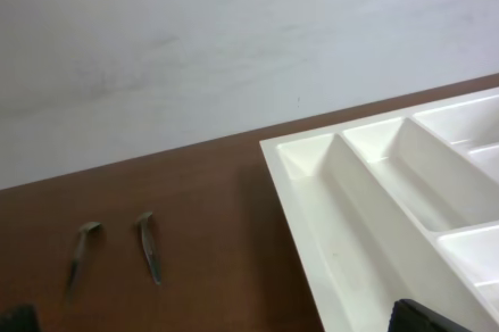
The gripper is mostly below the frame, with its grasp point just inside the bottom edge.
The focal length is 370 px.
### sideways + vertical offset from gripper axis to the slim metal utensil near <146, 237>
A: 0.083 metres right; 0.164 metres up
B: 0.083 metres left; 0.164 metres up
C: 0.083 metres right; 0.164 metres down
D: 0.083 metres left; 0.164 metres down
D

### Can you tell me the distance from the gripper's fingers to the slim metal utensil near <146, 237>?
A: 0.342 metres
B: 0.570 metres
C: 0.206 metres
A

